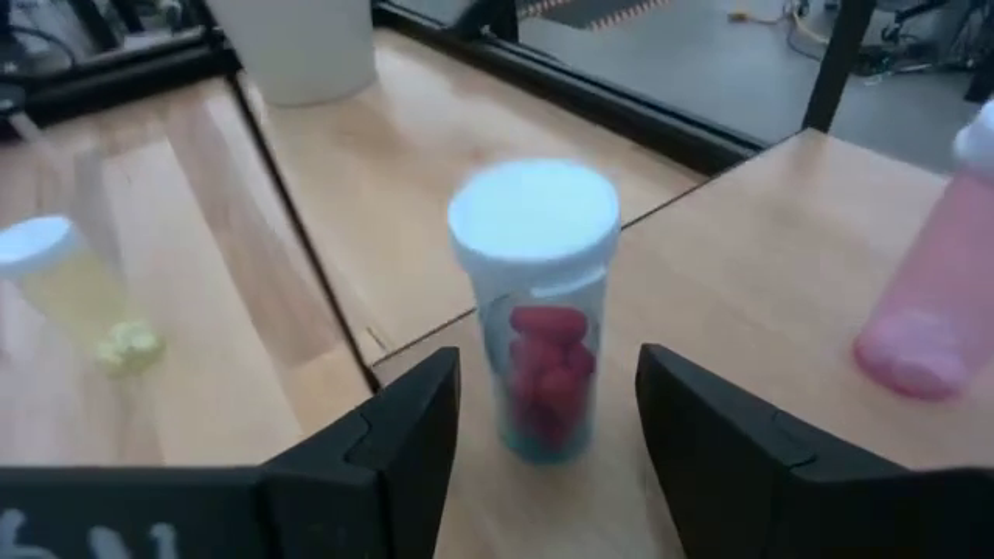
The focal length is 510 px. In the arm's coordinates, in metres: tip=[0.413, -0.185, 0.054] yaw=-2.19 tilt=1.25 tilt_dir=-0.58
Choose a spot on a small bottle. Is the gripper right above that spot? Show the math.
Small bottle: pixel (533, 311)
Going straight down, the gripper lands at: (553, 369)
Error right in the picture ≈ -0.002 m
Error up in the picture ≈ -0.015 m (measured in the arm's xy plane; from this camera angle, the point appears above the landing spot)
Picture right, in the arm's axes = (cos(yaw), sin(yaw)) = (cos(-2.19), sin(-2.19)) = (-0.580, -0.814)
Picture up, in the arm's axes = (-sin(yaw), cos(yaw)) = (0.814, -0.580)
Move = error right × picture right + error up × picture up = -0.002 × (-0.580, -0.814) + (-0.015) × (0.814, -0.580) = (-0.011, 0.010) m
Target = tip + move = (0.413, -0.185) + (-0.011, 0.010) = (0.402, -0.175) m
Length of the move = √((-0.011)² + 0.010²) = 0.015 m
Lined up (within 0.02 m)? 0.015 < 0.02, so yes
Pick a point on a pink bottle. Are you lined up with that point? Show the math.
Pink bottle: pixel (932, 295)
Going straight down, the gripper lands at: (553, 369)
Error right in the picture ≈ 0.079 m
Error up in the picture ≈ 0.006 m
Picture right, in the arm's axes = (cos(yaw), sin(yaw)) = (cos(-2.19), sin(-2.19)) = (-0.580, -0.814)
Picture up, in the arm's axes = (-sin(yaw), cos(yaw)) = (0.814, -0.580)
Move = error right × picture right + error up × picture up = 0.079 × (-0.580, -0.814) + 0.006 × (0.814, -0.580) = (-0.041, -0.068) m
Target = tip + move = (0.413, -0.185) + (-0.041, -0.068) = (0.372, -0.253) m
Length of the move = √((-0.041)² + (-0.068)²) = 0.079 m
Lined up (within 0.02 m)? 0.079 ≥ 0.02, so no
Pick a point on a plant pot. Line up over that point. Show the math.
Plant pot: pixel (295, 45)
Going straight down, the gripper lands at: (553, 369)
Error right in the picture ≈ -0.159 m
Error up in the picture ≈ 0.309 m
Picture right, in the arm's axes = (cos(yaw), sin(yaw)) = (cos(-2.19), sin(-2.19)) = (-0.580, -0.814)
Picture up, in the arm's axes = (-sin(yaw), cos(yaw)) = (0.814, -0.580)
Move = error right × picture right + error up × picture up = -0.159 × (-0.580, -0.814) + 0.309 × (0.814, -0.580) = (0.344, -0.050) m
Target = tip + move = (0.413, -0.185) + (0.344, -0.050) = (0.757, -0.235) m
Length of the move = √(0.344² + (-0.050)²) = 0.348 m
Already lined up (within 0.02 m)? 0.348 ≥ 0.02, so no
